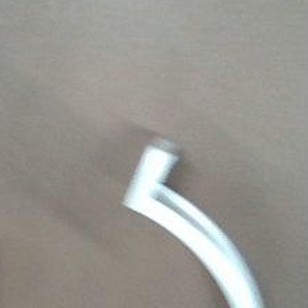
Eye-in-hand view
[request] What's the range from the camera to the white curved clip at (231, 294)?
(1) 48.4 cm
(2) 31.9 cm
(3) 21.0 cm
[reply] (3) 21.0 cm
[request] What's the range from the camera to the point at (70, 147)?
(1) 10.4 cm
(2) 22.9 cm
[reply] (2) 22.9 cm
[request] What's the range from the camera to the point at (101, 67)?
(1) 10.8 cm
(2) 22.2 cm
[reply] (2) 22.2 cm
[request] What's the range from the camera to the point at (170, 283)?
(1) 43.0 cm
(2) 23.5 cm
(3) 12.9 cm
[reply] (2) 23.5 cm
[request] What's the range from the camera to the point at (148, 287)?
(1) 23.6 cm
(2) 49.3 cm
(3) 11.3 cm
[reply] (1) 23.6 cm
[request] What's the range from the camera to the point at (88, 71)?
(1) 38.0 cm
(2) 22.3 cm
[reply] (2) 22.3 cm
